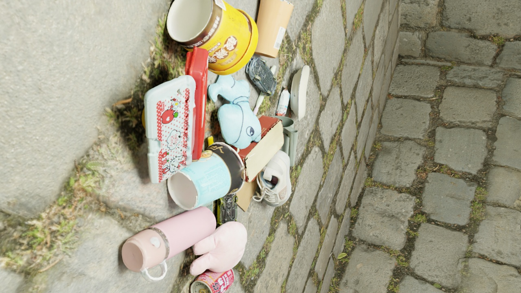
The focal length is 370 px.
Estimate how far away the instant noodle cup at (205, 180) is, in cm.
70.8
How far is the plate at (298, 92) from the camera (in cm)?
112.9
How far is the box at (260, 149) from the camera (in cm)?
88.3
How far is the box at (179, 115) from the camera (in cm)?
59.3
